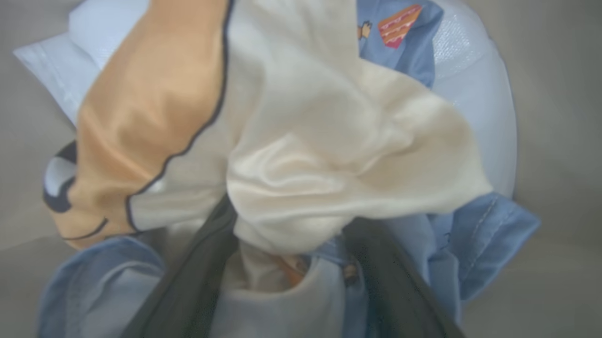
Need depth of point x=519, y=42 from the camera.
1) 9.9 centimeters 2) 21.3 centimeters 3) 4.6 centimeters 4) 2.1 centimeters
2
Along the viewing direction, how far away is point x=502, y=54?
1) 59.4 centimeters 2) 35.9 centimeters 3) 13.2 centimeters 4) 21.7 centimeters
4
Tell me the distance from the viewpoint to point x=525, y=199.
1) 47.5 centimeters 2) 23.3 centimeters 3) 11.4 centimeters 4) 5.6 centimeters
2
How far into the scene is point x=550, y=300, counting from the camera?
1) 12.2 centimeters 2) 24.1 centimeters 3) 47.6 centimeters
2
